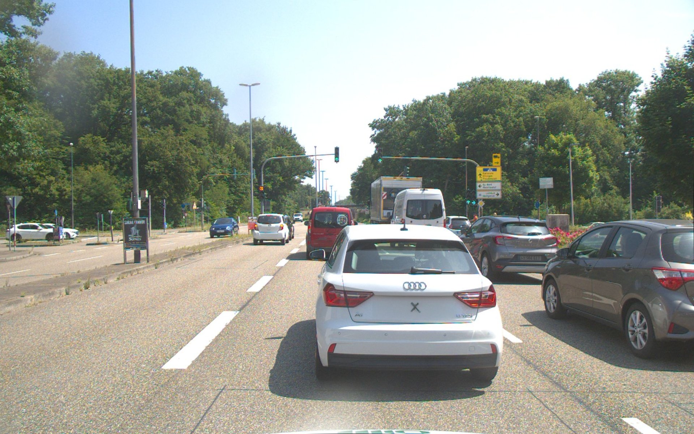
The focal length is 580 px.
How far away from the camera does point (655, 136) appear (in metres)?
23.3

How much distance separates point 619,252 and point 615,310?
32.4 inches

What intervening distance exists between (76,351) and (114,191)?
73.4 m

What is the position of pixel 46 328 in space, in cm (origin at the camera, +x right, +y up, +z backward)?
(-412, -147, -785)

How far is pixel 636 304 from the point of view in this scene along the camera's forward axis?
22.5 feet

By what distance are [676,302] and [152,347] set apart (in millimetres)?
5744

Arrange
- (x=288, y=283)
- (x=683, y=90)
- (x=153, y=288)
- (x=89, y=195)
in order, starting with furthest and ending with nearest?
(x=89, y=195)
(x=683, y=90)
(x=288, y=283)
(x=153, y=288)

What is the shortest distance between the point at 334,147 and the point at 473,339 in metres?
42.1

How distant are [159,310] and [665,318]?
280 inches

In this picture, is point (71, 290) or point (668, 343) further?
point (71, 290)

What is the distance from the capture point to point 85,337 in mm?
7135

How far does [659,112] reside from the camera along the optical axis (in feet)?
77.1

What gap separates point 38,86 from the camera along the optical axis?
116ft

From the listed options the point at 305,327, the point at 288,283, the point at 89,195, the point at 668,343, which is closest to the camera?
the point at 668,343

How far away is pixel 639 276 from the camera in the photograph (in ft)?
21.8

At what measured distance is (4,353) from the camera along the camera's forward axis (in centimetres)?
634

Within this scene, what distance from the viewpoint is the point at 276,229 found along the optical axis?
1154 inches

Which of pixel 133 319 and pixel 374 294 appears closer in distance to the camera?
pixel 374 294

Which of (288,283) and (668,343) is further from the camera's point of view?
(288,283)

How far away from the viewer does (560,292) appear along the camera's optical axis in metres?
8.87

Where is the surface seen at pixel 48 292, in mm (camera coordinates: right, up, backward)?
(-5319, -1322, -10220)

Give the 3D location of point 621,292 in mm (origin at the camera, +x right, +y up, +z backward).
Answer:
(3202, -893, -6942)

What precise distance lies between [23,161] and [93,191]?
36.3m
